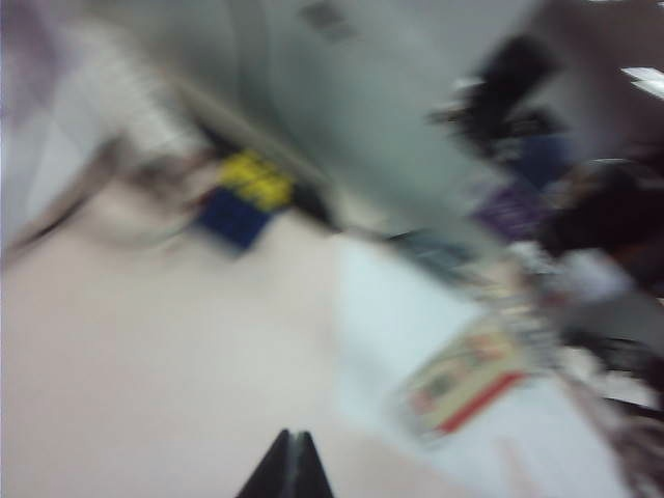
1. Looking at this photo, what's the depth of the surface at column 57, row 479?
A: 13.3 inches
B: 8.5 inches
B
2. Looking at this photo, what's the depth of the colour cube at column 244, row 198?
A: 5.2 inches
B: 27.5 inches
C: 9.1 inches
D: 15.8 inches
D
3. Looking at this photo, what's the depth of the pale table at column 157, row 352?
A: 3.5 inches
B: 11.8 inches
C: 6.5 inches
B
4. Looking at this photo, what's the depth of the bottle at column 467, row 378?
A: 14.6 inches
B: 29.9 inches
A
